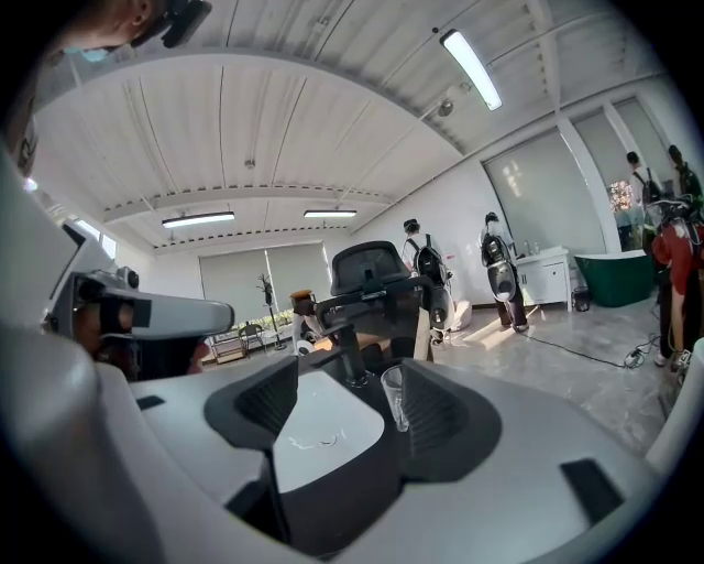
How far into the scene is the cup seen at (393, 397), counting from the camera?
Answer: 0.24 meters
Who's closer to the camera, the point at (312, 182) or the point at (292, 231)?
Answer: the point at (312, 182)
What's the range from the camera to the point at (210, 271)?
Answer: 3.39 meters
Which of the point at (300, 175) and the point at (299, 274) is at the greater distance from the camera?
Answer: the point at (299, 274)
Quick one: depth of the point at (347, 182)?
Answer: 2.81 meters
